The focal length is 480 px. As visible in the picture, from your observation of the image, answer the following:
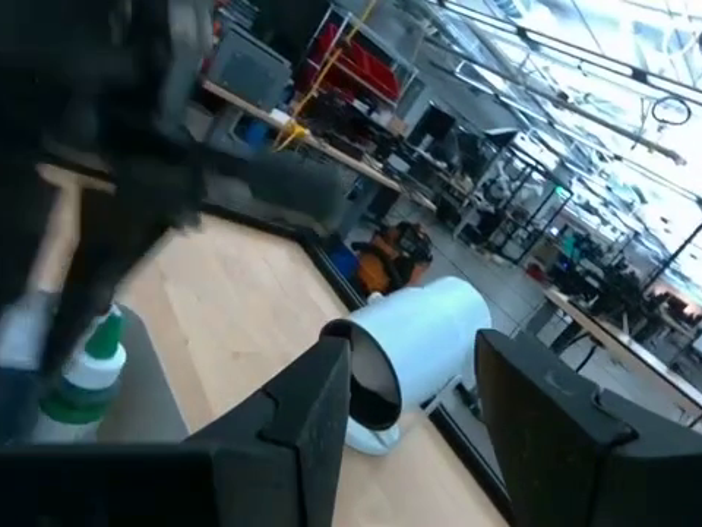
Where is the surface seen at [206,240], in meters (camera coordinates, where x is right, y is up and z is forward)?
(-0.196, 0.031, 0.654)

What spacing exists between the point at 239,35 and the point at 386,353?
2068 mm

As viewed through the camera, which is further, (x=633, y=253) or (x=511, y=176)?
(x=511, y=176)

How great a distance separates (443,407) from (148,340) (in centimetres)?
39.9

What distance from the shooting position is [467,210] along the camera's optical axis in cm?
498.4

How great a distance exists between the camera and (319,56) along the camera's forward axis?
4025 millimetres

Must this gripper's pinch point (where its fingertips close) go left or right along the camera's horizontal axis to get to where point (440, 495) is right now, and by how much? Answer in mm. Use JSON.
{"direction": "right", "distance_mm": 78}

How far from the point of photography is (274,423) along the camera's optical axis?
6.4 cm

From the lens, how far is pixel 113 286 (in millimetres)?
168

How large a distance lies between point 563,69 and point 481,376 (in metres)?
5.362

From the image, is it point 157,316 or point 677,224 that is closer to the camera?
point 157,316

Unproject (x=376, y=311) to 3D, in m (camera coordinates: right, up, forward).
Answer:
(0.023, -0.043, 0.427)

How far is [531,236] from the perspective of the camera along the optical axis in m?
4.813

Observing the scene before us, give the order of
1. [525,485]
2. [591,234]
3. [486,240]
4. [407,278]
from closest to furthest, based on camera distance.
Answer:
[525,485], [407,278], [591,234], [486,240]

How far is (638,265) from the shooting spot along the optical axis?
429.6 centimetres

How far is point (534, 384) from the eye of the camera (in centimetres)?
7.5

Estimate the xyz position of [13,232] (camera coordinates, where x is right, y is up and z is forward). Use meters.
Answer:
(-0.109, 0.010, 0.156)

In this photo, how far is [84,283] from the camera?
0.159m

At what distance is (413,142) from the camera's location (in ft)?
15.818

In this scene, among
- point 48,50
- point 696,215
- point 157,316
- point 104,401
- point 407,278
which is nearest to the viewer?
point 48,50

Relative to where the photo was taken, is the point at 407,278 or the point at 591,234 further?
the point at 591,234

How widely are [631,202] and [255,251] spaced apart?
183.28 inches

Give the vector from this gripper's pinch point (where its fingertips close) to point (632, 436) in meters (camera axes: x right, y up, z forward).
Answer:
(0.021, -0.003, -0.050)

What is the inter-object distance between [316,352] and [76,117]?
0.111m

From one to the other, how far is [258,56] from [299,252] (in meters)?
1.662

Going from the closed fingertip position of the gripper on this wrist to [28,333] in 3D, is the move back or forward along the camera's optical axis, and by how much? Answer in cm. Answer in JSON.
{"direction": "forward", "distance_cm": 5.1}

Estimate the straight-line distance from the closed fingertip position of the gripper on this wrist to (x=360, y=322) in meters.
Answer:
0.302
